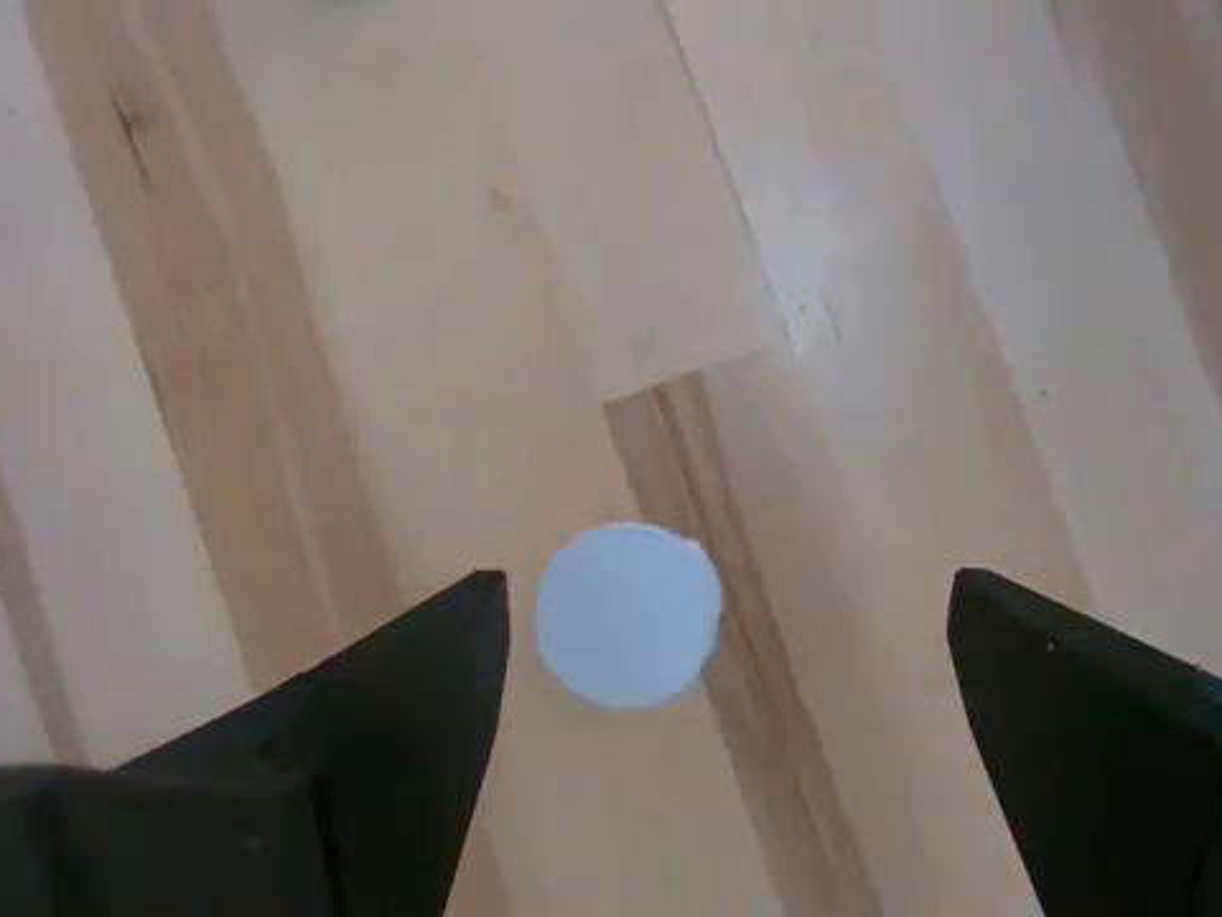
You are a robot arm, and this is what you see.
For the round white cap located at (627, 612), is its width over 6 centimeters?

no

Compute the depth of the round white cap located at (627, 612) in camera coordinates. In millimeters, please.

116 millimeters

